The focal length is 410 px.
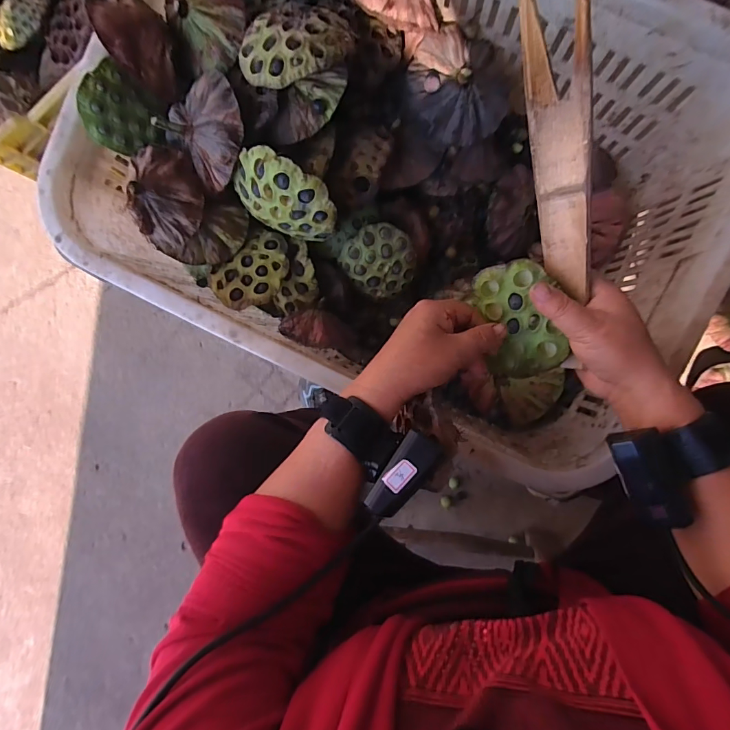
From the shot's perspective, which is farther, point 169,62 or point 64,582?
point 64,582

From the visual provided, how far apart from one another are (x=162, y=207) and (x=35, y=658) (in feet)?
3.45

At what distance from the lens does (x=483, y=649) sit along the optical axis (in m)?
0.25

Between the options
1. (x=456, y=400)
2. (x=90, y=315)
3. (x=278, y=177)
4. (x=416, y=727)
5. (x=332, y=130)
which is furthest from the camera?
(x=90, y=315)

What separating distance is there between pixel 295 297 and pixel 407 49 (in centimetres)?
34.5

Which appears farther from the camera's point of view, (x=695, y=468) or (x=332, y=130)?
(x=332, y=130)

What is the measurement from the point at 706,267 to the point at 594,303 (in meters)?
0.18

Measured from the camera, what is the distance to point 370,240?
522mm

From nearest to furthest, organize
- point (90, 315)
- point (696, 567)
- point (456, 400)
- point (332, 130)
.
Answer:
point (696, 567), point (332, 130), point (456, 400), point (90, 315)

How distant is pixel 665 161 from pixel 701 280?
23.5cm

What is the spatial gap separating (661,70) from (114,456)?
107.4 cm

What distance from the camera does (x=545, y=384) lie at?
1.724ft

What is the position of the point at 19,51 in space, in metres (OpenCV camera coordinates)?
(-0.512, -0.464, 0.611)

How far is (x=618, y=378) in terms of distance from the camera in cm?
32.5

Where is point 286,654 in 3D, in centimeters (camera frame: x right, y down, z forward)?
(-5.4, 19.9, 28.3)

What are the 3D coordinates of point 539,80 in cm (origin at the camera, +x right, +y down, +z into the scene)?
(13.7, -22.4, 32.4)

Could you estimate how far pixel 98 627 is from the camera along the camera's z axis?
0.90 meters

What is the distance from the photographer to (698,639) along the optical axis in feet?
0.73

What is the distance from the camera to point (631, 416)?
0.33 metres

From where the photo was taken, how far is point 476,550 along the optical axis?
2.456 feet

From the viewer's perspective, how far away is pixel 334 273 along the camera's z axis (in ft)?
1.76

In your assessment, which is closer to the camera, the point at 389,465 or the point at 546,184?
the point at 389,465

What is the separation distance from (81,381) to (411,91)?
0.83 m
